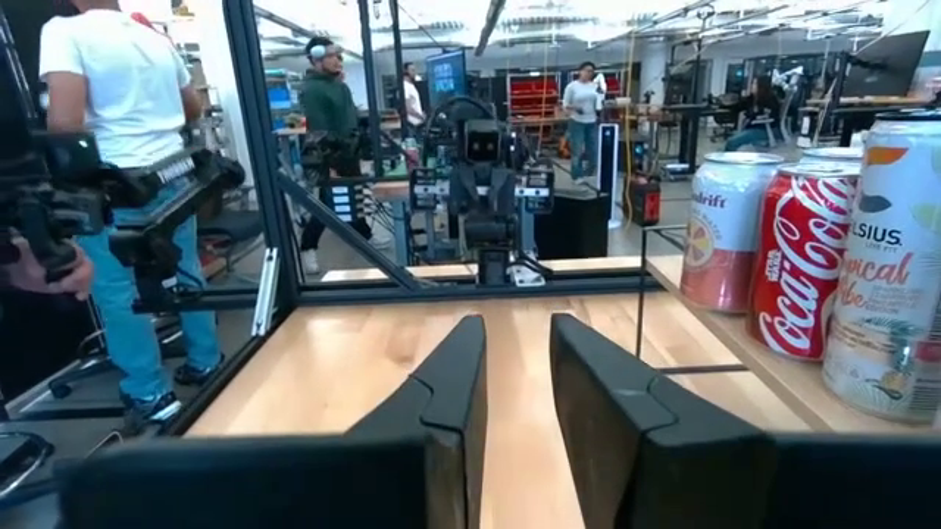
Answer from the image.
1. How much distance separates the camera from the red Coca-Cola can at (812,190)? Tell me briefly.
The distance from the camera to the red Coca-Cola can at (812,190) is 28 centimeters.
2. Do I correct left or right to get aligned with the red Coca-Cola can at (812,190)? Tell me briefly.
From the hand's current position, the red Coca-Cola can at (812,190) is to the right.
